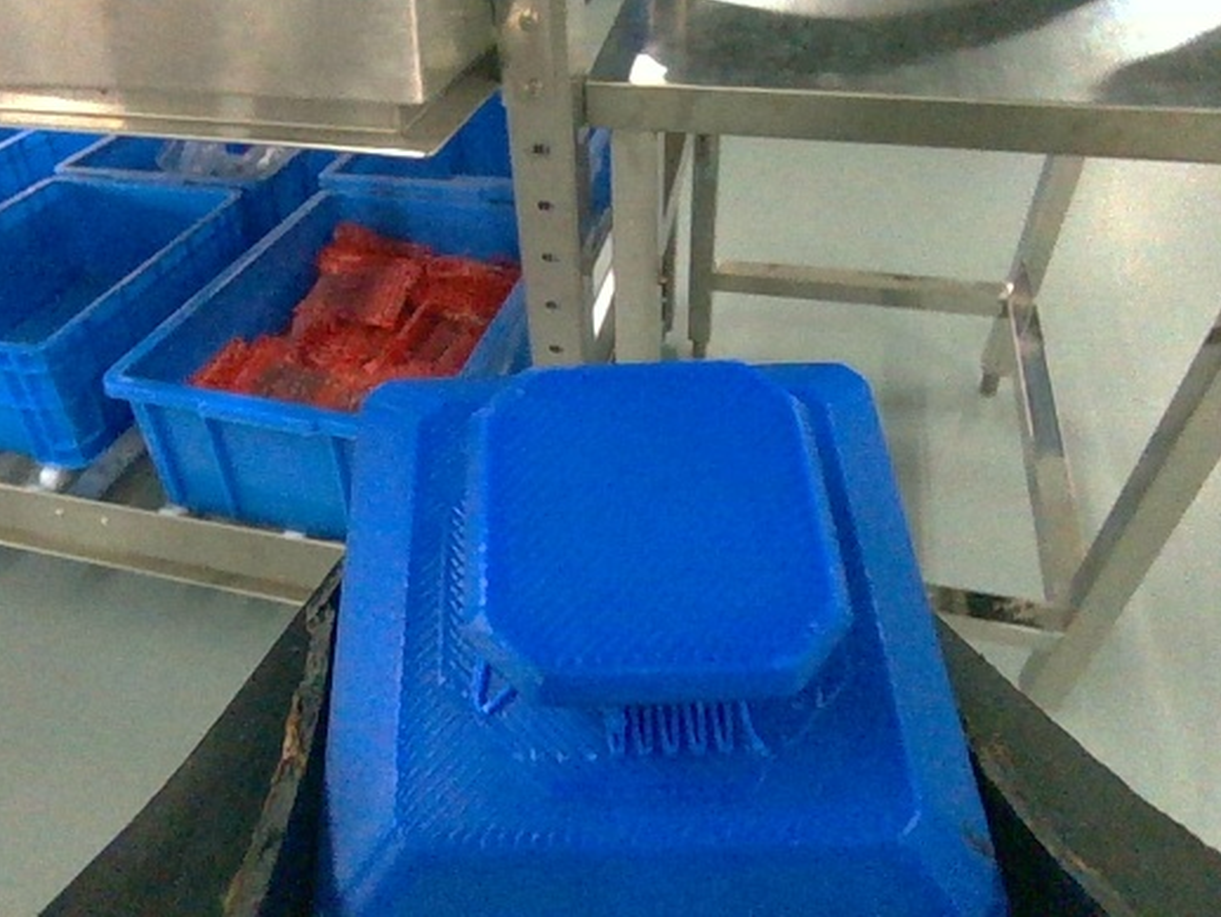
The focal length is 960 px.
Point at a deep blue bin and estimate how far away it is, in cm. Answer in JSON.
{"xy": [639, 680], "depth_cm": 6.1}
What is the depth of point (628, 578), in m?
0.065
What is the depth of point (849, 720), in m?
0.066
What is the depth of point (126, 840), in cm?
6.4
